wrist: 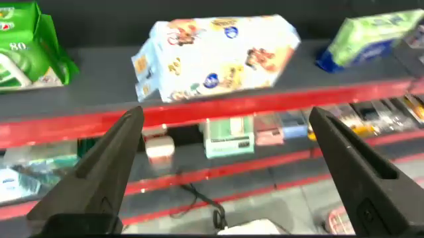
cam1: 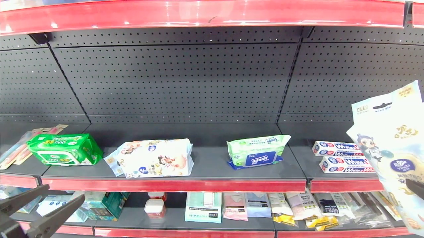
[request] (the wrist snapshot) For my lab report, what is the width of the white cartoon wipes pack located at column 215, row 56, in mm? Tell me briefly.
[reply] My estimate is 113 mm.
